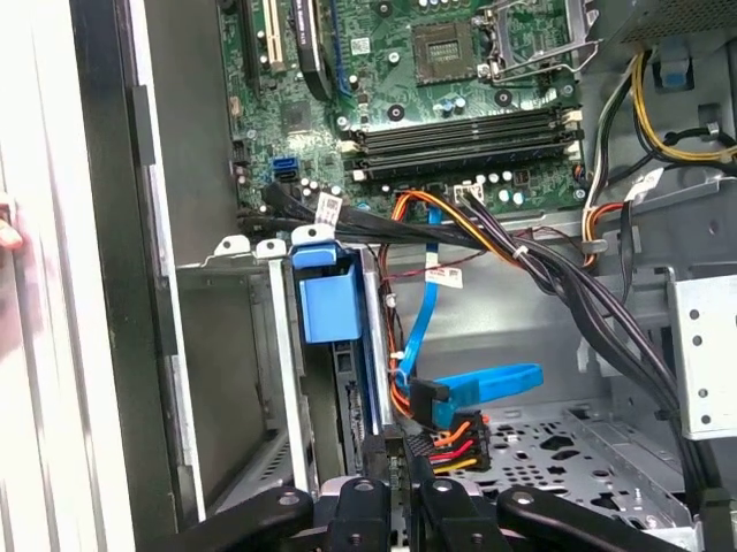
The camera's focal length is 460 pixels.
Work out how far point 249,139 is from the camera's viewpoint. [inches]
13.0 inches or so.
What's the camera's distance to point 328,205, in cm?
Its depth is about 25.4 centimeters.
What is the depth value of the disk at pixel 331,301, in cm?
18.6 centimeters.
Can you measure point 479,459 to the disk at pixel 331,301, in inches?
My estimate is 3.5 inches.
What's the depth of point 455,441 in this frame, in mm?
I'd estimate 186 millimeters.
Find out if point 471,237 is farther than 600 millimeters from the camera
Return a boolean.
False
